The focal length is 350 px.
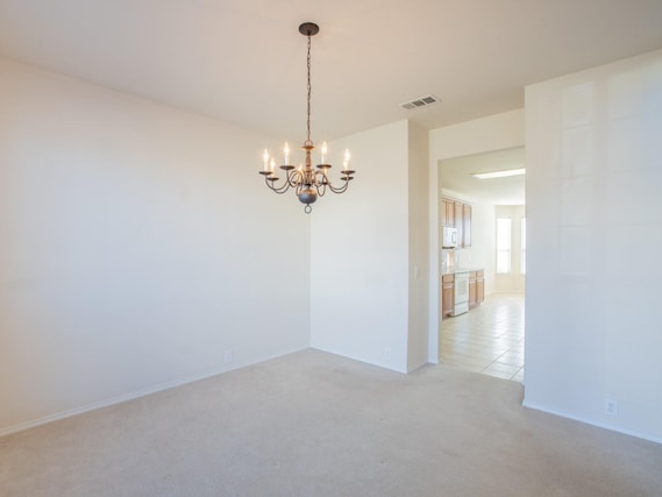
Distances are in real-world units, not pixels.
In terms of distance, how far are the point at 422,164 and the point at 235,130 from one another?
2.29 m

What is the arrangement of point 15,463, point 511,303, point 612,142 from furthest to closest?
1. point 511,303
2. point 612,142
3. point 15,463

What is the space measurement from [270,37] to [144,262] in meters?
2.31

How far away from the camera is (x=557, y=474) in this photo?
2277 millimetres

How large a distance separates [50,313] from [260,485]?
219 centimetres

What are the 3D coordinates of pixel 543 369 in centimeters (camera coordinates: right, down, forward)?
(187, 107, 315)

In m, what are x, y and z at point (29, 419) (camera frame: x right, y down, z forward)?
(-2.40, 1.36, 2.64)

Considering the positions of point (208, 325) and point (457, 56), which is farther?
point (208, 325)

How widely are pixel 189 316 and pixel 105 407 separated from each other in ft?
3.50

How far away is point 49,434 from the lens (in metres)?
2.56

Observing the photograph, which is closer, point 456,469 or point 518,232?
point 456,469

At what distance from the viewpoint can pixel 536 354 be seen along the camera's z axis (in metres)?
3.18

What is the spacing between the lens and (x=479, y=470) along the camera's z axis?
229 centimetres

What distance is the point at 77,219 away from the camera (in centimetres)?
288

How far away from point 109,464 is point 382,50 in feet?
11.3

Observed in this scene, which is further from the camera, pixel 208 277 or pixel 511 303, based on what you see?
pixel 511 303

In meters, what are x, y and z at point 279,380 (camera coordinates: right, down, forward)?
(-0.56, 1.43, 3.74)

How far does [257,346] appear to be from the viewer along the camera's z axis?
4.30 m

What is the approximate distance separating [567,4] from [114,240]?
12.4ft

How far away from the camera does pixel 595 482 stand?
221cm

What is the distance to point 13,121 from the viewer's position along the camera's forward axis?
2.58 metres

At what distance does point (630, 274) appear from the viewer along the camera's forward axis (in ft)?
9.16

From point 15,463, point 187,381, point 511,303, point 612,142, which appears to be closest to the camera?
point 15,463
